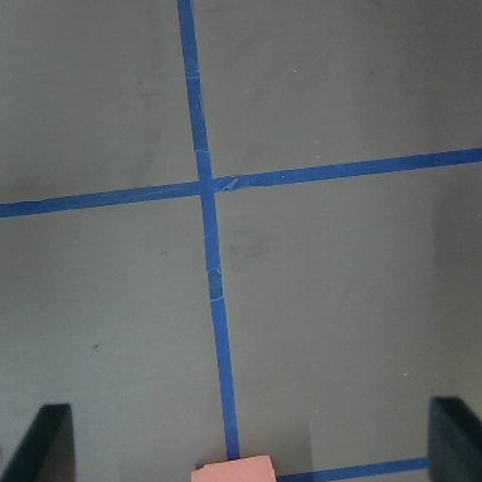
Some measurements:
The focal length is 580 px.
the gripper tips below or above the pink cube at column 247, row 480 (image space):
Above.
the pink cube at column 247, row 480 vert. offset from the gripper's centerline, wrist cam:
Down by 17 centimeters.
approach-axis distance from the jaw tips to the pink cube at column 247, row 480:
25 centimeters.
